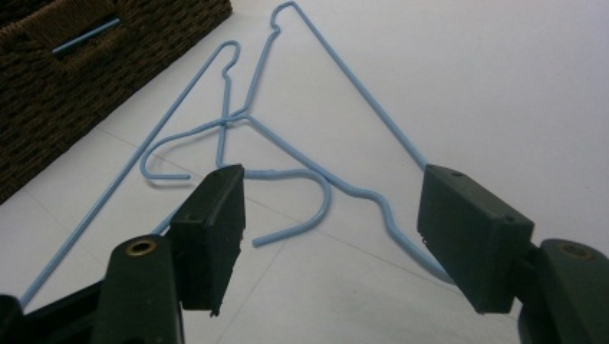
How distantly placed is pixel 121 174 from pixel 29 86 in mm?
131

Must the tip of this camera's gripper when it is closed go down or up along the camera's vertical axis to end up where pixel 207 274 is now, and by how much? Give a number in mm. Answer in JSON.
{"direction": "down", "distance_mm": 17}

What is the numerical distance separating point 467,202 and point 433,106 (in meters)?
0.17

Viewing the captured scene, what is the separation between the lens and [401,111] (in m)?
0.23

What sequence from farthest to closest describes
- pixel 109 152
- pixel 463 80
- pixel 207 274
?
pixel 109 152 > pixel 463 80 > pixel 207 274

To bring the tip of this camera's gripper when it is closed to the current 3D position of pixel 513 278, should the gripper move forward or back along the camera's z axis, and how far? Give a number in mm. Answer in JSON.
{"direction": "back", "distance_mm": 43}

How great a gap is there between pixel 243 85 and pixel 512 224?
290 mm

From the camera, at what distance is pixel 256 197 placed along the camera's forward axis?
22.0 centimetres

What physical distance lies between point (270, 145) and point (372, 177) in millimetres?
89

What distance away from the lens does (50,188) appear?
0.30 meters

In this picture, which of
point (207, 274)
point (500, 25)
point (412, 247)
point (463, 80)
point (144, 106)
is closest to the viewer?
point (207, 274)

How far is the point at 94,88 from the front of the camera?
34.2cm

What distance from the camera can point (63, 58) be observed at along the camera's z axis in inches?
12.18

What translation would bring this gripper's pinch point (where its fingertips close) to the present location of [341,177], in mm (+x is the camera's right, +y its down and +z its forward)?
(16, -3, 96)

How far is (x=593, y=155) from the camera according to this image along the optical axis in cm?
16.6

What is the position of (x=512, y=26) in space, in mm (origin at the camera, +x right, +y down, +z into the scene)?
(171, -119, 254)

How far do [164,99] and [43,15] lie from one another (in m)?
0.12

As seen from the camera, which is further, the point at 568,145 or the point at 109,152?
the point at 109,152

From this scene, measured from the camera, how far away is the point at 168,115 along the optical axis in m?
0.32

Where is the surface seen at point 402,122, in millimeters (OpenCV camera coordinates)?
(71, -35, 223)

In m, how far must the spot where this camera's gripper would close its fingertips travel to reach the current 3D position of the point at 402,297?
0.08

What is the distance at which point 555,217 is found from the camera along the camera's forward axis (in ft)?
0.50

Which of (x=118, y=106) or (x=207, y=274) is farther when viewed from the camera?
(x=118, y=106)

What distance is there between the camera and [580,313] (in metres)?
0.05

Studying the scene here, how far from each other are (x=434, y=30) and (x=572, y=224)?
0.20m

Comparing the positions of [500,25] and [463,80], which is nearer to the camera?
[463,80]

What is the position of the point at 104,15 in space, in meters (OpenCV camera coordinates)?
(-0.209, -0.164, 0.324)
